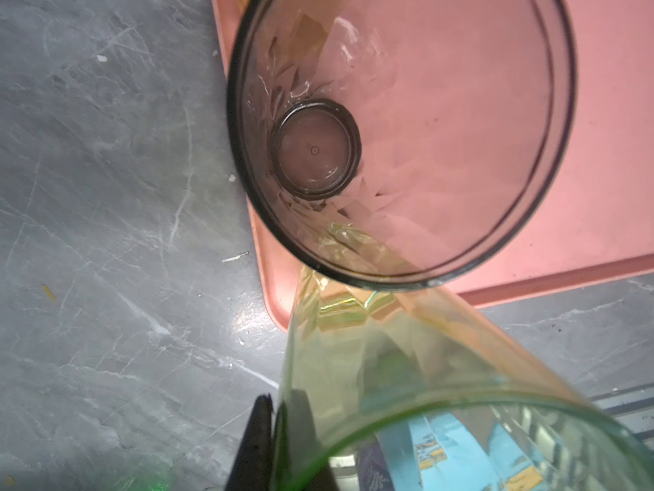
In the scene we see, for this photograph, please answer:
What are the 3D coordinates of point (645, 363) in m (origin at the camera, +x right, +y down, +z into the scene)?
(0.264, 0.092, 0.307)

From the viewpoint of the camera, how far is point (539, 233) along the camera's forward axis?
0.843 ft

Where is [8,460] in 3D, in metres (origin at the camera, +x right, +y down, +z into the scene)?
(-0.243, 0.154, 0.208)

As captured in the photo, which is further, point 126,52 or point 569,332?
point 569,332

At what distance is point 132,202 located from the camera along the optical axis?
19.3 cm

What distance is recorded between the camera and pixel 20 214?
0.18 metres

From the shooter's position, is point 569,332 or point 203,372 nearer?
point 203,372

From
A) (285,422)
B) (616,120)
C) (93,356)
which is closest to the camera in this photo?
(285,422)

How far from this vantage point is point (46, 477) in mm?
217

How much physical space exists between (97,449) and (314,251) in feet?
0.87

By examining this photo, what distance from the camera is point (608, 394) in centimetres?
30.7

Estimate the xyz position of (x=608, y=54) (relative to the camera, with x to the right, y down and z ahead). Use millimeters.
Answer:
(188, -122, 238)

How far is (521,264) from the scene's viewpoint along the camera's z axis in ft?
0.85

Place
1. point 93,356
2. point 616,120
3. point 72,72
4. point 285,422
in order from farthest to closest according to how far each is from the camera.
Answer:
1. point 616,120
2. point 93,356
3. point 72,72
4. point 285,422

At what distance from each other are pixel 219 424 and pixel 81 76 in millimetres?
249

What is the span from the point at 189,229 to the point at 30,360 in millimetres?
147

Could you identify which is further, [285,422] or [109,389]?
[109,389]

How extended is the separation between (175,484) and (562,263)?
1.128 ft

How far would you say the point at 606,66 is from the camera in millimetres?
240

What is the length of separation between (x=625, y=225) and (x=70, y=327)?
16.41 inches

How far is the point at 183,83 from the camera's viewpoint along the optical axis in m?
0.19

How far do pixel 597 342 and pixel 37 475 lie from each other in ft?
1.51

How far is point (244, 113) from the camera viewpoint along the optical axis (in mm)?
69
